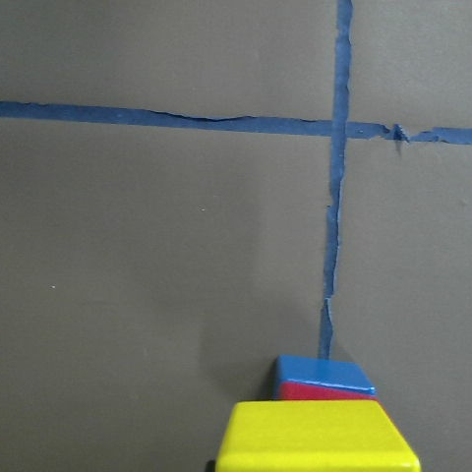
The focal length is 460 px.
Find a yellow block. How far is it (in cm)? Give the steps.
Location: (310, 435)
Endpoints: (224, 436), (401, 436)
Size in the image = 401 - 224 = 177 px
Actual size ~ 5.1 cm
Depth = focal length * actual size / size in the image = 460 * 5.1 / 177 = 13.3 cm
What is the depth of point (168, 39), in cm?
27.9
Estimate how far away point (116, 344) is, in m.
0.278
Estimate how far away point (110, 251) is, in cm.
27.8
